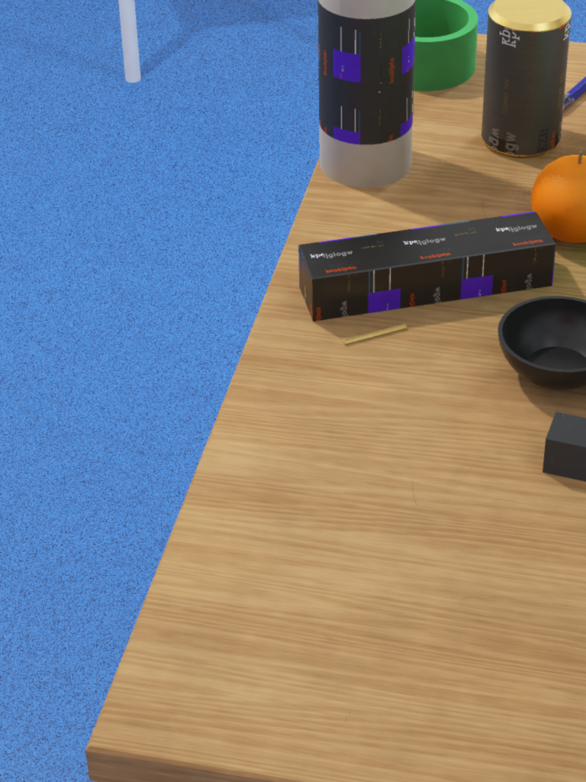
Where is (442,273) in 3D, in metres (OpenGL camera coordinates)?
(0.109, 0.086, -1.293)

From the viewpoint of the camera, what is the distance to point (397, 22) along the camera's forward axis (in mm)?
1351

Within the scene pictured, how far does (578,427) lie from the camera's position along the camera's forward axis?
1.151m

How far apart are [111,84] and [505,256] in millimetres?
2041

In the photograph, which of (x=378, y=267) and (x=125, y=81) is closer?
(x=378, y=267)

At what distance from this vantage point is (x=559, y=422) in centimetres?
115.5

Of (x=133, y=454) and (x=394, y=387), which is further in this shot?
(x=133, y=454)

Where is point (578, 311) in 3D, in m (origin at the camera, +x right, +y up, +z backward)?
(0.203, 0.056, -1.256)

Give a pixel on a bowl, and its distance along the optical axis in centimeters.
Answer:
(546,340), 126.0 centimeters

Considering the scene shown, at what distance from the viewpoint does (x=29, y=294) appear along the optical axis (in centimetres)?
271.8

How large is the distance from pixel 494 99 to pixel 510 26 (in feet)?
0.228

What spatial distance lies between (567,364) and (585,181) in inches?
6.45

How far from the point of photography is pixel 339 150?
1422mm

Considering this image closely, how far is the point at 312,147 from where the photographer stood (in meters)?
3.041

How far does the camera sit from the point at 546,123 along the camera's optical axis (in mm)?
1446

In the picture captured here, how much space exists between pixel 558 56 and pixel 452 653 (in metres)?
0.575

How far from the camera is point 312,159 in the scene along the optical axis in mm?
3008
